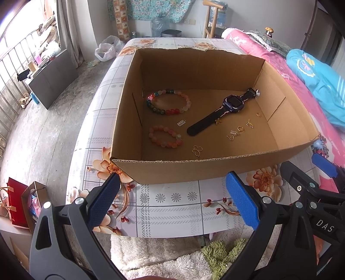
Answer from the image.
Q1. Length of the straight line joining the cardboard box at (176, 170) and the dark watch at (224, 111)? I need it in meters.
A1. 0.197 m

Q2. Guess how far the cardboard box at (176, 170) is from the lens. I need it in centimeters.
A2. 12.5 cm

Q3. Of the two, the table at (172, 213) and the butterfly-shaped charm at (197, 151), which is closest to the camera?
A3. the table

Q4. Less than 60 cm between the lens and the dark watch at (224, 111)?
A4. yes

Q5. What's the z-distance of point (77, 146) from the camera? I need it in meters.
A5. 0.225 m

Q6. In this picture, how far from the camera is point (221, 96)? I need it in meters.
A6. 0.298 m

